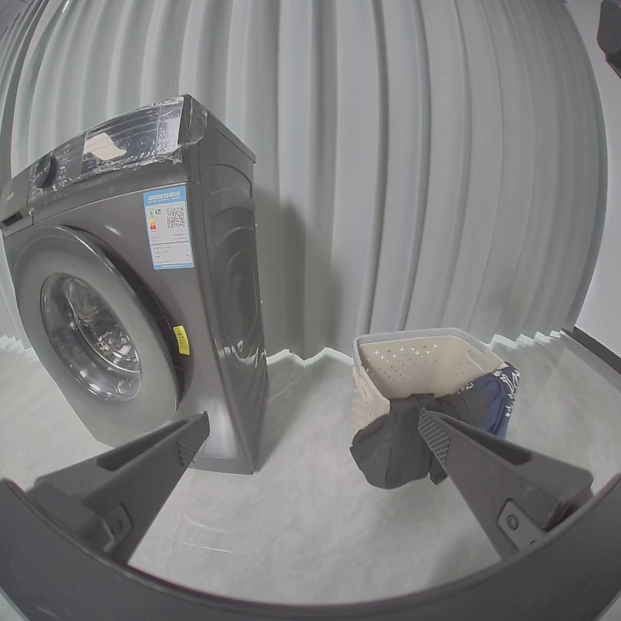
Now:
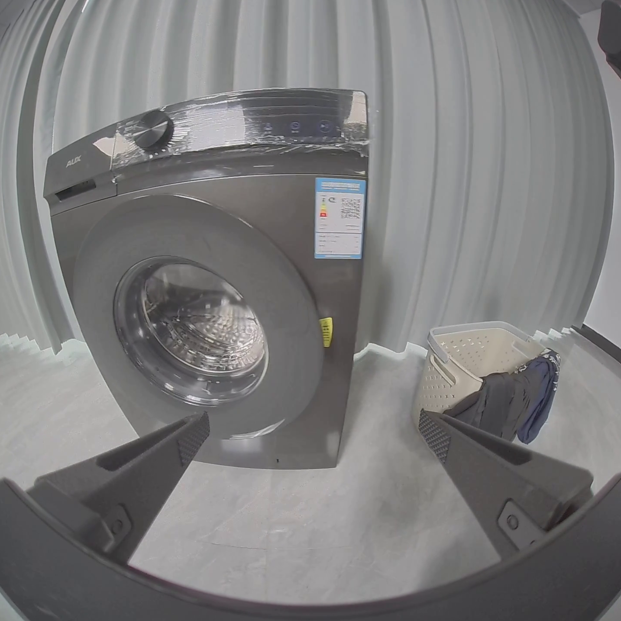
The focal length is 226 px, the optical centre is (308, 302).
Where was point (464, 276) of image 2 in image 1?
[426, 277]
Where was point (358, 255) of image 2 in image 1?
[190, 263]
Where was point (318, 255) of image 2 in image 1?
[156, 267]
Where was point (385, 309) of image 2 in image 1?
[337, 313]
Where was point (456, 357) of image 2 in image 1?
[397, 367]
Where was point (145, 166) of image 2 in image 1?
[44, 200]
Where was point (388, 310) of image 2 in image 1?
[340, 313]
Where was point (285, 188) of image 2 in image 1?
[123, 207]
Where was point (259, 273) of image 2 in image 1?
[107, 286]
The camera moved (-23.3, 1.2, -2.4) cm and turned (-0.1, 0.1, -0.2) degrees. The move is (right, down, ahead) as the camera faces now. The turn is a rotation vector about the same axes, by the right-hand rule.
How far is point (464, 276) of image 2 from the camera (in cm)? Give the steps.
In image 1: (426, 277)
Lens distortion: too large to triangulate
Depth ≈ 96.7 cm
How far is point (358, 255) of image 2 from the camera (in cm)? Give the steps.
In image 1: (190, 263)
Lens distortion: too large to triangulate
Depth ≈ 31.4 cm
